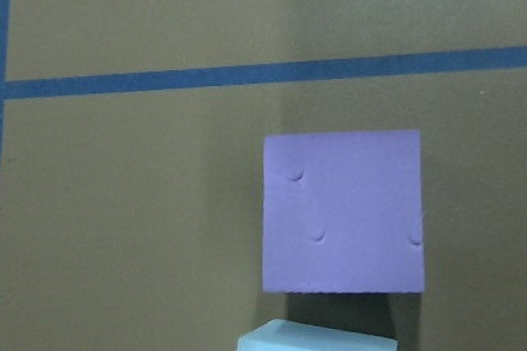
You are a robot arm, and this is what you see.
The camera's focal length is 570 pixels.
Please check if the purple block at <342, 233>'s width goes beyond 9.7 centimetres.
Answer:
no
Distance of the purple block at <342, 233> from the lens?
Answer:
21.3 centimetres
